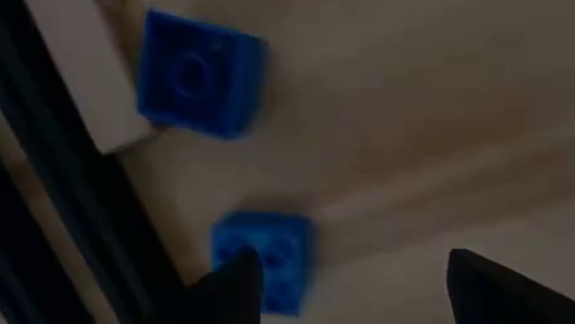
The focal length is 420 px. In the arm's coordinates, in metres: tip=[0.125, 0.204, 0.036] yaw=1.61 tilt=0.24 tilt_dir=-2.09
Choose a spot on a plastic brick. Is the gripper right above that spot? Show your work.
Plastic brick: at (204, 60)
Going straight down, the gripper lands at: (375, 225)
Gap right in the image ≈ -0.051 m
Gap up in the image ≈ 0.056 m
Image right, in the arm's axes = (cos(yaw), sin(yaw)) = (cos(1.61), sin(1.61)) = (-0.039, 0.999)
Image up, in the arm's axes = (-sin(yaw), cos(yaw)) = (-0.999, -0.039)
Move = gap right × image right + gap up × image up = -0.051 × (-0.039, 0.999) + 0.056 × (-0.999, -0.039) = (-0.054, -0.053) m
Goal = tip + move = (0.125, 0.204) + (-0.054, -0.053) = (0.071, 0.151) m
Distance to move = √((-0.054)² + (-0.053)²) = 0.076 m
Lined up (within 0.02 m)? 0.076 ≥ 0.02, so no
